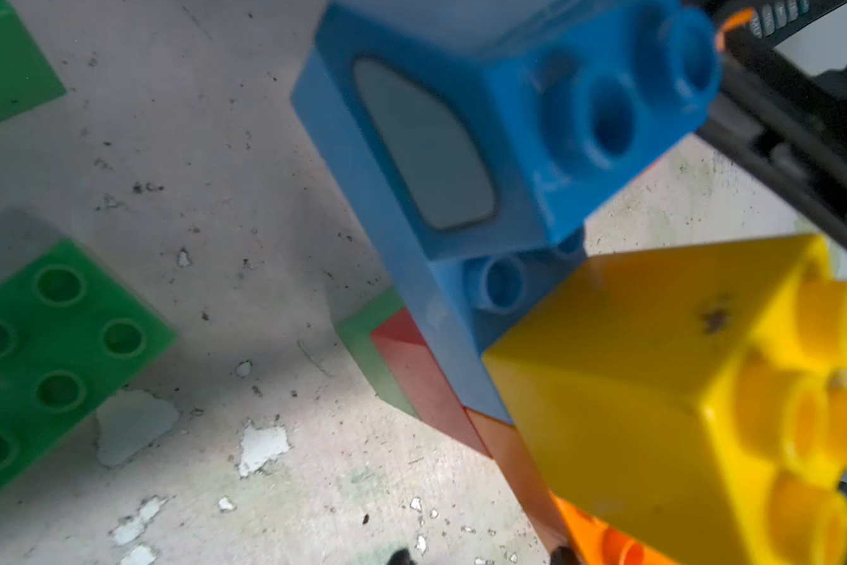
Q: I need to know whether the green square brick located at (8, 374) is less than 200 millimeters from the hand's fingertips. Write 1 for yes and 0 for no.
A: 1
